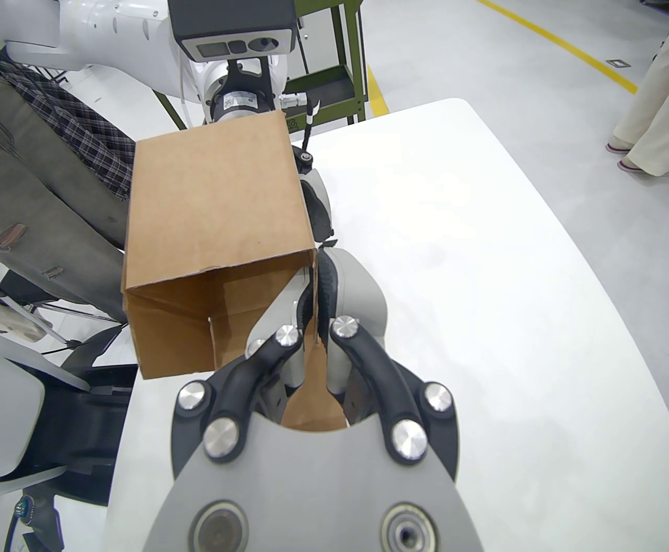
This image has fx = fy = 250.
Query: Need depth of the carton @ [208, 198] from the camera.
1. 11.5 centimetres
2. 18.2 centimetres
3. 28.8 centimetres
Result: 1
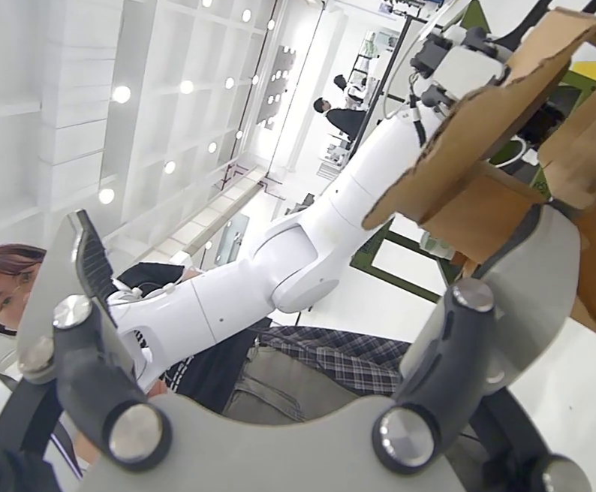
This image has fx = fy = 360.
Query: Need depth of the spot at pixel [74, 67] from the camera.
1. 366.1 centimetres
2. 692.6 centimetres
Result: 1
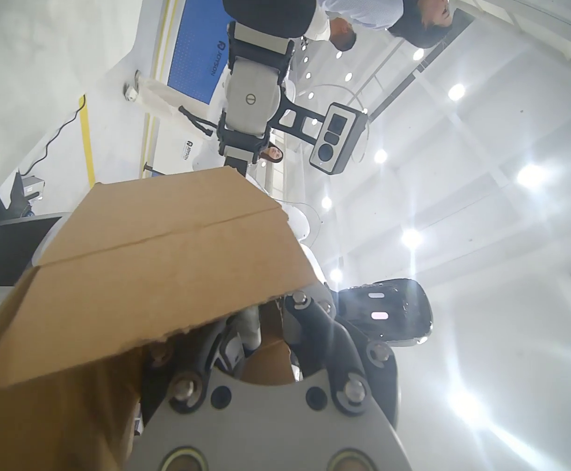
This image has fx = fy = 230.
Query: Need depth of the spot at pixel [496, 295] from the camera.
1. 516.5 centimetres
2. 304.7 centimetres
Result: 2
